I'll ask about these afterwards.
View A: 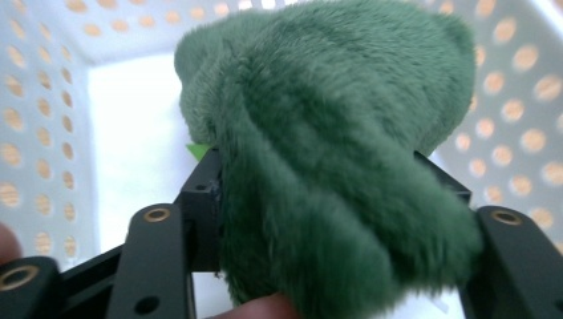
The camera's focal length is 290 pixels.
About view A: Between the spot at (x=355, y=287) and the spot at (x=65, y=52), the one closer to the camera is the spot at (x=355, y=287).
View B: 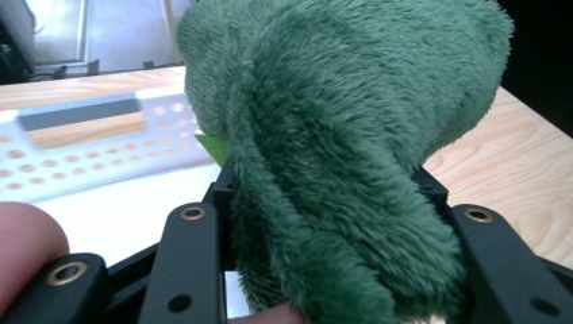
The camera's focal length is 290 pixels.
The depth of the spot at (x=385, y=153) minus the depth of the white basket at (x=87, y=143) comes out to -6.6 inches.
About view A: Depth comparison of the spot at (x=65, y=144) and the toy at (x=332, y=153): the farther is the spot at (x=65, y=144).
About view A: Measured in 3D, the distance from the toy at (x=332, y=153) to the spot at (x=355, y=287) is 1.2 inches.
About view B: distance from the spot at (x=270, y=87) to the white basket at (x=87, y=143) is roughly 8.8 inches
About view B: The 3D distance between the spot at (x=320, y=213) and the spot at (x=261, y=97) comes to 1.3 inches.
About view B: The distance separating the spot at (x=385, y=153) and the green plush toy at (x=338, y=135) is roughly 0.4 inches.
